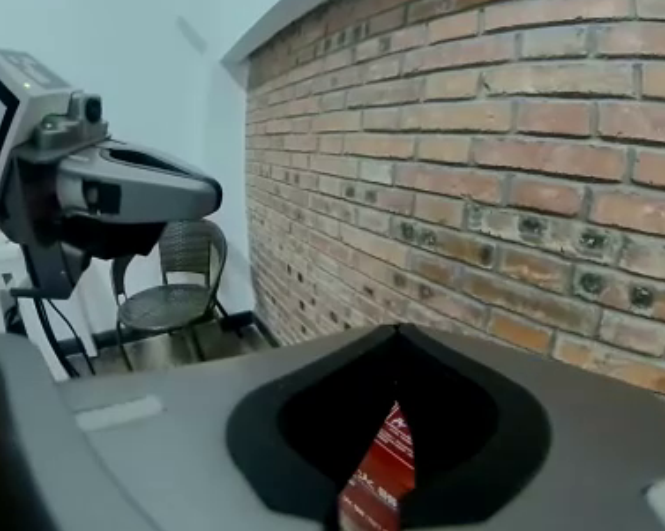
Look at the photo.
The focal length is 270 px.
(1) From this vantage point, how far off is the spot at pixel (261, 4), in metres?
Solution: 0.585
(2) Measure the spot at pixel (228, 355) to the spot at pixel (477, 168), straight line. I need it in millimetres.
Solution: 1449
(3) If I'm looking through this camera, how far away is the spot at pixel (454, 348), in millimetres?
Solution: 91
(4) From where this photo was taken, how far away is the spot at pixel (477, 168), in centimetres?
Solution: 37.4
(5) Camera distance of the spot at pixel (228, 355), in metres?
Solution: 1.423
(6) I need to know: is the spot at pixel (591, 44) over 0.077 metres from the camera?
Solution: yes
